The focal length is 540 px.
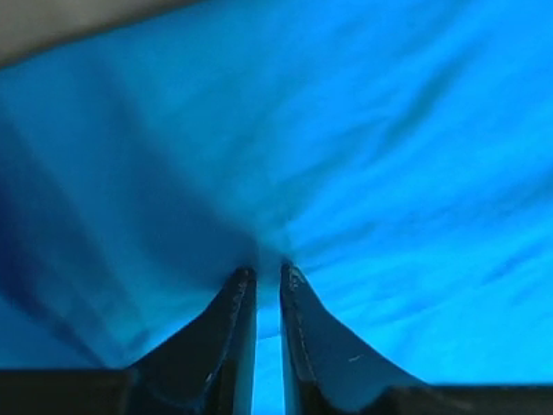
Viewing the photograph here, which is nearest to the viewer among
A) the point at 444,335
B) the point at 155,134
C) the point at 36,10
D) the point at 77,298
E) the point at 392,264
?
the point at 36,10

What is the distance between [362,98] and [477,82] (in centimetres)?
2.8

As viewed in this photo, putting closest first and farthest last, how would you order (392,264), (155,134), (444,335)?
(155,134), (392,264), (444,335)

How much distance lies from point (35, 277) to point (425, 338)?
133 mm

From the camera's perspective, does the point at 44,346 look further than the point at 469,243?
No

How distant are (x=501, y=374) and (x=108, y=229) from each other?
0.181 meters

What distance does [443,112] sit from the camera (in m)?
0.126

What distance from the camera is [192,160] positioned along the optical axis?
119 mm

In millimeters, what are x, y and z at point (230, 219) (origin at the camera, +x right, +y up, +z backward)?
(-11, -3, -133)

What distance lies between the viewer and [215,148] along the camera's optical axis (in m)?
0.118

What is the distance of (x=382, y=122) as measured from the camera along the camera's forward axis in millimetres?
124

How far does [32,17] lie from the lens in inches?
3.60

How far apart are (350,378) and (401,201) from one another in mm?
76

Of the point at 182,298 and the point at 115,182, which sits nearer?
the point at 115,182

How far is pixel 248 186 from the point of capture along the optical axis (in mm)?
128

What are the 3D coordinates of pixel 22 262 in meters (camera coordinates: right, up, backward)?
(-0.060, -0.013, -0.124)

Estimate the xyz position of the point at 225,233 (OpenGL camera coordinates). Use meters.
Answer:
(-0.013, -0.007, -0.136)

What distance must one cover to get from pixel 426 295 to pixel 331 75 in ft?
0.298

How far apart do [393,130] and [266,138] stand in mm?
30

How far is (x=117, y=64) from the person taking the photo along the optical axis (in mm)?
99

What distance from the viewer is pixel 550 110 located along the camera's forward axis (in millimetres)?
134

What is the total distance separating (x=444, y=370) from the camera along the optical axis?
0.213m

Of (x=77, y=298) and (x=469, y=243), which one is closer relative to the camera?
(x=77, y=298)
